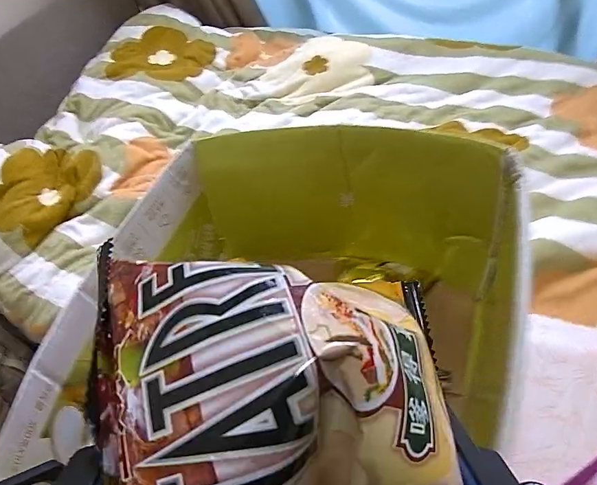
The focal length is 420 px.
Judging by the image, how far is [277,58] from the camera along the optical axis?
99.4 centimetres

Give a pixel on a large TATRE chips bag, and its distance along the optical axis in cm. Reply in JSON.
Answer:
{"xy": [255, 420], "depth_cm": 6.6}

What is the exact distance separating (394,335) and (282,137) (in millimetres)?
234

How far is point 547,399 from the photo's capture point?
239 mm

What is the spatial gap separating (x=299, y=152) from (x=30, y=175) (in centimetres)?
70.8

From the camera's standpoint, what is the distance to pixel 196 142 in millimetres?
316

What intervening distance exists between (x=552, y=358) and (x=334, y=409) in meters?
0.26

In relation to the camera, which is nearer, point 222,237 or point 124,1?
point 222,237

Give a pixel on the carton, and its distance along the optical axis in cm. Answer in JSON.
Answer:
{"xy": [352, 173], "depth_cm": 29.6}

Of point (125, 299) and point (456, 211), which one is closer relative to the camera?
point (125, 299)

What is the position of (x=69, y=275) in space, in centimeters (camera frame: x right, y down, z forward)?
(-40.3, 4.9, 66.4)

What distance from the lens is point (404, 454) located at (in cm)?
7.2

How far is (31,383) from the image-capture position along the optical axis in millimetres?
197

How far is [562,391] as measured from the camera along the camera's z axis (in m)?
0.24

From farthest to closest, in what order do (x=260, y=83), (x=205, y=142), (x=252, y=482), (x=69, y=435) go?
1. (x=260, y=83)
2. (x=205, y=142)
3. (x=69, y=435)
4. (x=252, y=482)

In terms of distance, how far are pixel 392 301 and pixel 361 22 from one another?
1.36 meters

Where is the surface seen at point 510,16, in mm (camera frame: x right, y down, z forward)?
(629, -697, 1018)

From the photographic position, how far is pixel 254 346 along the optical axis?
74mm

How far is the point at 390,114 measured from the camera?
31.18 inches
